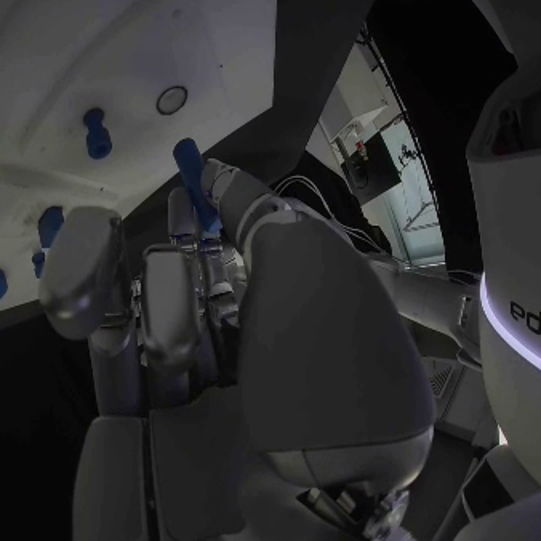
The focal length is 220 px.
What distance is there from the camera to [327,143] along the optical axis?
4.683 ft

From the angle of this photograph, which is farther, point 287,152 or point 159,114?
point 287,152

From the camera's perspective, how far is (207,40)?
0.294 ft

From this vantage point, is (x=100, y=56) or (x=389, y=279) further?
(x=389, y=279)

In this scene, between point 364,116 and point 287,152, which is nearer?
point 287,152

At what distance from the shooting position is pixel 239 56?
116 mm

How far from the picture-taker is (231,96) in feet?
0.501

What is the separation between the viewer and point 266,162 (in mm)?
397

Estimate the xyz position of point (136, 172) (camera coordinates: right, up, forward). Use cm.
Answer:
(-11.7, 6.8, 15.9)

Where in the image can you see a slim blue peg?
(192,192)

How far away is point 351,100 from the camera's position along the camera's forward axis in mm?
1218

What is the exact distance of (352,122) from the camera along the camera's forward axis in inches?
50.58

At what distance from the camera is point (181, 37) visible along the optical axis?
0.078 m

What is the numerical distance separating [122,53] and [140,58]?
0.41 inches

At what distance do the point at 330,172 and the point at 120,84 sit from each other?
1437 millimetres

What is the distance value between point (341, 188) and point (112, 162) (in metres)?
1.451

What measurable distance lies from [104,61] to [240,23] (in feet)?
0.251

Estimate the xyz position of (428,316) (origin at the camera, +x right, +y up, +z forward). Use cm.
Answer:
(37.2, -9.0, 43.3)
